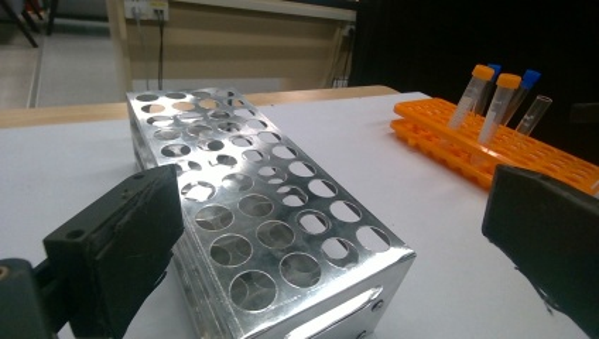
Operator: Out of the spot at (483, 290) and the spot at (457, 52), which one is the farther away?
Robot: The spot at (457, 52).
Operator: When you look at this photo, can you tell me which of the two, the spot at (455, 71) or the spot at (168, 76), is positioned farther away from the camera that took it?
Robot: The spot at (168, 76).
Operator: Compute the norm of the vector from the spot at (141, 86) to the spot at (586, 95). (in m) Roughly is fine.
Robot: 1.7 meters.
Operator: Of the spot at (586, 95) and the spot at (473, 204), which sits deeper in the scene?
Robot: The spot at (586, 95).
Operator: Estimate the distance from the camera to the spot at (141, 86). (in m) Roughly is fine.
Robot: 1.5 meters.
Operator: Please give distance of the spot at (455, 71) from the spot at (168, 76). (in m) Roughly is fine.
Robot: 1.3 meters.
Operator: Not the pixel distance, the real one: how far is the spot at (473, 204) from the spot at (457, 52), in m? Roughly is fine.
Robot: 1.1 meters.
